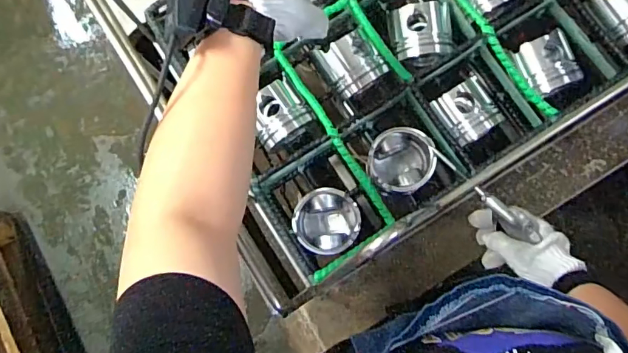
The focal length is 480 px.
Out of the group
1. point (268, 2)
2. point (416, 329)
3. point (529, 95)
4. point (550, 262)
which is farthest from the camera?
point (529, 95)

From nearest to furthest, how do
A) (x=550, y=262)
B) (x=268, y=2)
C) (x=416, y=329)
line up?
(x=416, y=329)
(x=268, y=2)
(x=550, y=262)

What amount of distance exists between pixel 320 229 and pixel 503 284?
379 millimetres

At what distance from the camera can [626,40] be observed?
69.8 cm

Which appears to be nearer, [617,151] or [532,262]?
[532,262]

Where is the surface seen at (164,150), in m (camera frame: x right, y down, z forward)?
(-0.121, -0.021, 0.387)

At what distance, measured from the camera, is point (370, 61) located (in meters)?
0.697

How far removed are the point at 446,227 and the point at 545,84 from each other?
252 millimetres

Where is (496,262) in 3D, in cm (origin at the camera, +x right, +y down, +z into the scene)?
(24.9, 11.8, 64.7)

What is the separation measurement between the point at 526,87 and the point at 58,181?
4.676 ft

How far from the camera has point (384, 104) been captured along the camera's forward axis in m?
0.753

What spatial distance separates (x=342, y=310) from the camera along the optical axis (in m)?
0.696

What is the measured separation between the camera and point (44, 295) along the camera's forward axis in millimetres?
1444

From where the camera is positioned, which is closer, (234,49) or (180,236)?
(180,236)

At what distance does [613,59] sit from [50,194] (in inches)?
60.45

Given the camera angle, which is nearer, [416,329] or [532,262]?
[416,329]

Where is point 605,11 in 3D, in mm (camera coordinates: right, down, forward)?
(434, -245, 703)

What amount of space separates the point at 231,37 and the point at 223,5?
2.6 cm

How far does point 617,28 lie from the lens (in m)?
0.700

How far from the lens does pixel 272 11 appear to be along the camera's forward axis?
42.9 cm

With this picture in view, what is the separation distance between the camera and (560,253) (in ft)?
1.895

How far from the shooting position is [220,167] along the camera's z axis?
388 mm

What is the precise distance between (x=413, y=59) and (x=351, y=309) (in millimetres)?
379
